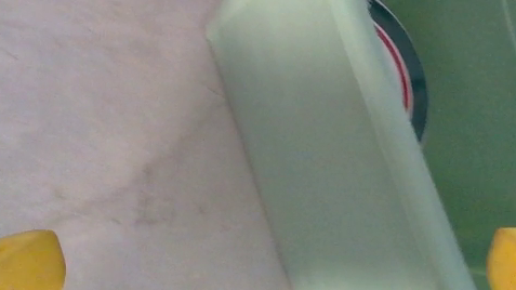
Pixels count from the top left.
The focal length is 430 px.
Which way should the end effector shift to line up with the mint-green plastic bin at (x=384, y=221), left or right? right
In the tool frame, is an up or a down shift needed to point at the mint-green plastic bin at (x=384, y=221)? down
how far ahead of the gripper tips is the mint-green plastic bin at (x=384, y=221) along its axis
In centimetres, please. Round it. 10
